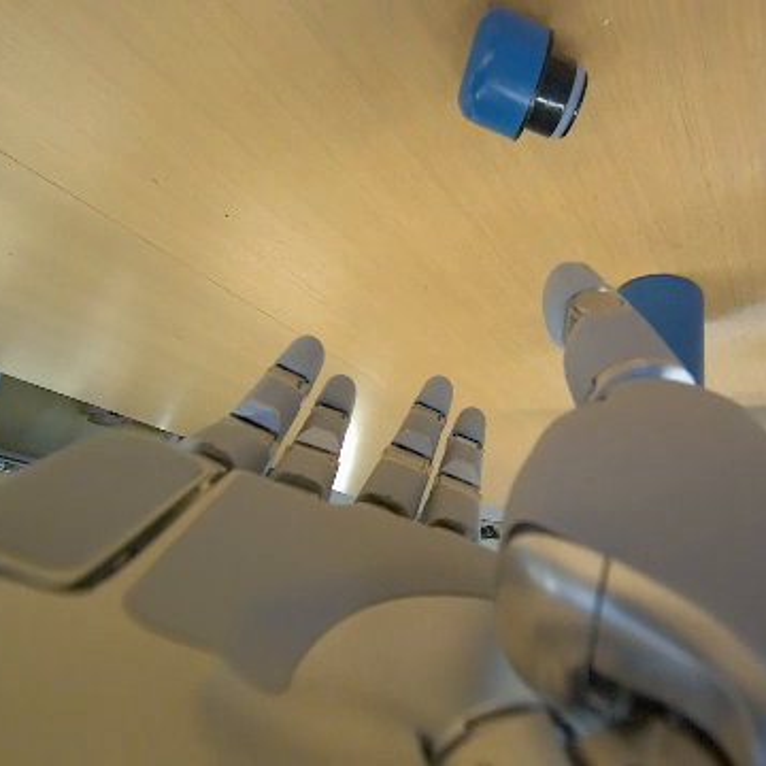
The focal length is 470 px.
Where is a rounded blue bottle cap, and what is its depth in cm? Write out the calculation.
Location: (511, 43)
Edge pixels: (469, 60), (537, 83)
Span in the image = sqrt((537 - 469)^2 + (83 - 60)^2) = 72 px
Actual span: about 3.1 cm
Depth = focal length * actual span / span in the image = 470 * 3.1 / 72 = 20.2 cm
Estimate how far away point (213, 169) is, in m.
0.340
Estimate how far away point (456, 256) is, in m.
0.381
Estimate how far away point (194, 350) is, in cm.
67.2
